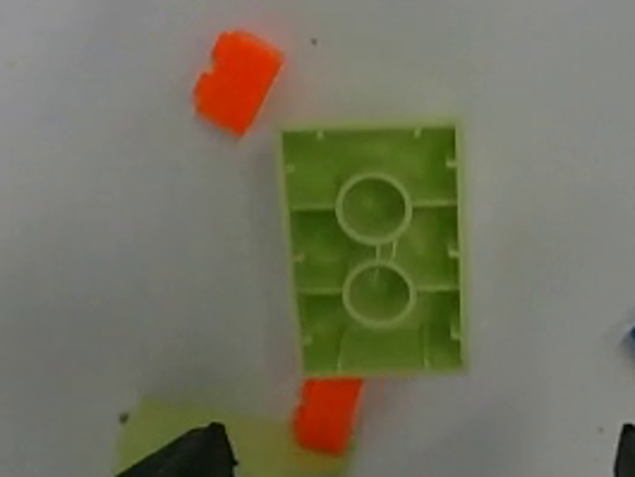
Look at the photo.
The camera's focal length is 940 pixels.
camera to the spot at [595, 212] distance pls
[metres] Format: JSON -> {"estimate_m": 0.180}
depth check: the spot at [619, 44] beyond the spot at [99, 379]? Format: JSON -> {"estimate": false}
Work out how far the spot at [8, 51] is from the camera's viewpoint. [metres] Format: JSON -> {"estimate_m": 0.184}
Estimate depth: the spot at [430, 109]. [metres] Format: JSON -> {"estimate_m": 0.178}
